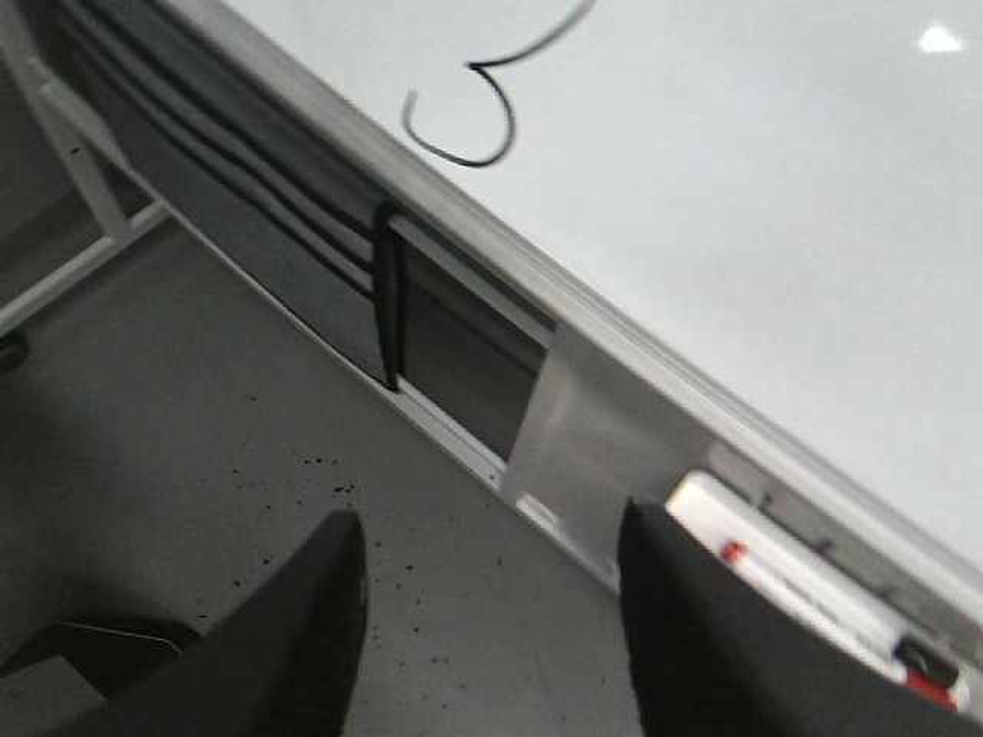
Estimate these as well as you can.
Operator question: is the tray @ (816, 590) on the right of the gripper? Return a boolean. True
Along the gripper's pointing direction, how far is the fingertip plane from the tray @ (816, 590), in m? 0.244 m in the pointing direction.
